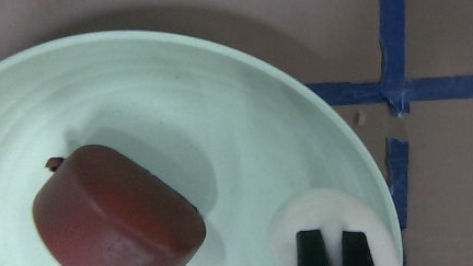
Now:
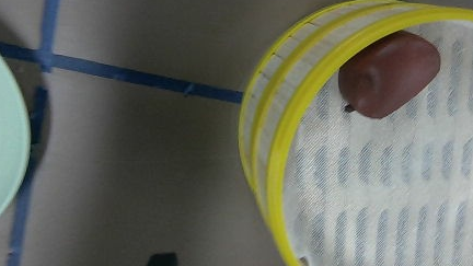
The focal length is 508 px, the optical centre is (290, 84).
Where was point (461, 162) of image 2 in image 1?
out of view
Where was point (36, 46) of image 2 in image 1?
[378, 76]
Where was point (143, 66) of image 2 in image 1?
out of view
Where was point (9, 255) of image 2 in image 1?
out of view
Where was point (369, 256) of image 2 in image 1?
out of view
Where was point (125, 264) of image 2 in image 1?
out of view
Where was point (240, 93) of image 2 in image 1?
out of view
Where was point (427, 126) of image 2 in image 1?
out of view
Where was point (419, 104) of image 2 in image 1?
out of view
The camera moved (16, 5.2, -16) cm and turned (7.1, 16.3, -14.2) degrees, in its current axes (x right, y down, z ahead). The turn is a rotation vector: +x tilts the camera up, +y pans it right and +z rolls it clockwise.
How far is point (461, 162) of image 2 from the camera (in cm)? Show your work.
In image 1: out of view, so can't triangulate
Depth by eye ≈ 37.3 cm
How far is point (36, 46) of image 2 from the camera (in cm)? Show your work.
In image 1: (378, 76)
Lens distortion: small
Without the rotation = (378, 76) rotated by (-7.1, -16.3, 14.2) degrees = (225, 143)
Disparity in x = 225 - 36 = 189 px
Pixels from centre = 225 - 290 = -65 px
Depth = (focal length × move right - pixels from centre × move ahead) / disparity = (508 × 16 - (-65) × (-16)) / 189 = (8128 - 1040) / 189 = 7088 / 189 = 37.5 cm
